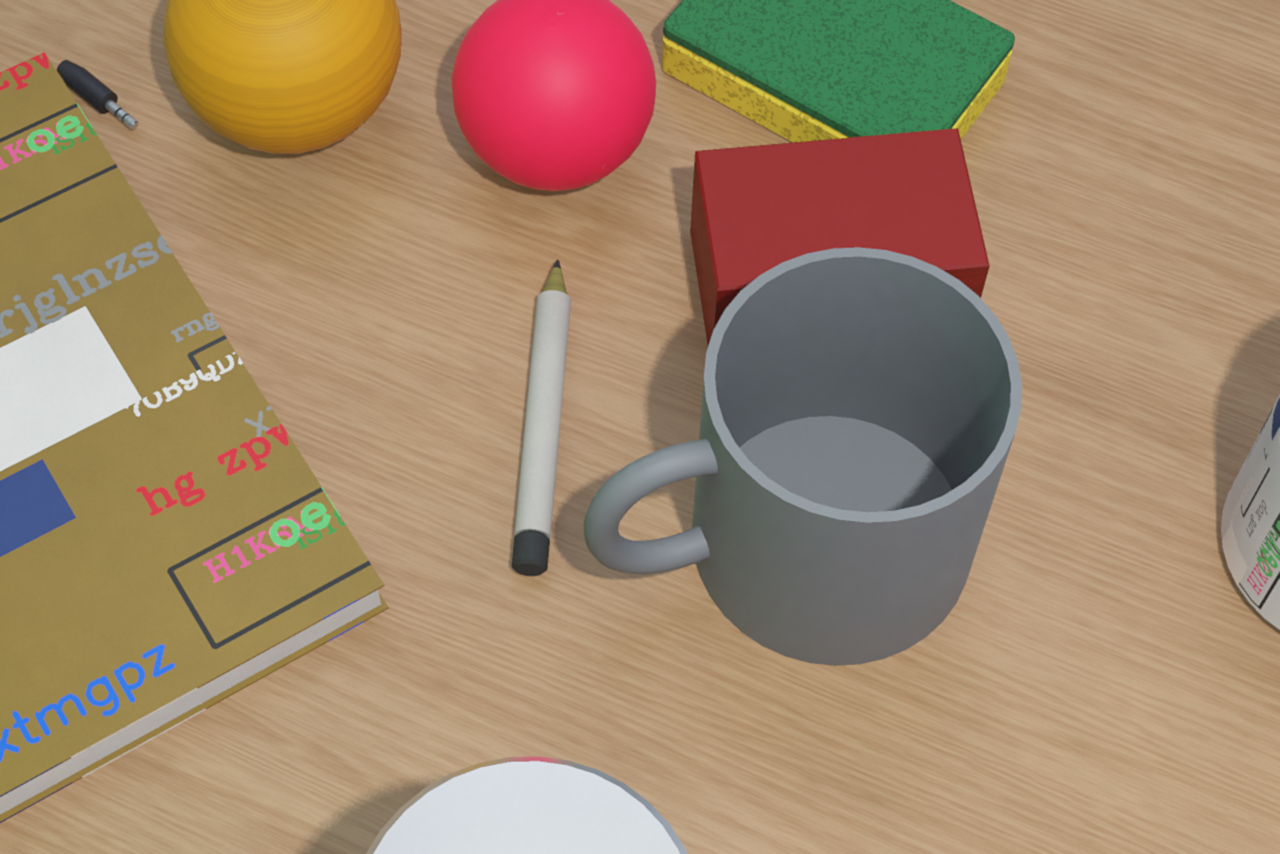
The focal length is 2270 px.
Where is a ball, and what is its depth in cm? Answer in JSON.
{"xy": [553, 90], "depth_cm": 70.8}
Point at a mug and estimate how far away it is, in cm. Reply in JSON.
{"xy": [842, 430], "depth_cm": 71.4}
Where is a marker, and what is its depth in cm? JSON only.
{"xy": [542, 428], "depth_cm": 70.4}
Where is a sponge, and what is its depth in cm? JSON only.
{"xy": [840, 63], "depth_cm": 75.7}
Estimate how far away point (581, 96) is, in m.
0.710
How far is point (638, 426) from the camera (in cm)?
71.8
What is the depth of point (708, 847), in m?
0.651
